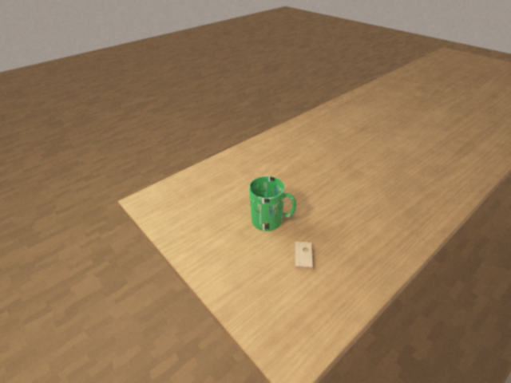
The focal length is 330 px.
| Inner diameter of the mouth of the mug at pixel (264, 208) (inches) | 3.0 in |
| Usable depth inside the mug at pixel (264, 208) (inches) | 4.0 in |
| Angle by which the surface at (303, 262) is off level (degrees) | 2 deg |
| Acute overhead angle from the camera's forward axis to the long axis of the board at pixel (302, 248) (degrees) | 6 deg |
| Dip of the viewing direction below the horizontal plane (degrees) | 40 deg |
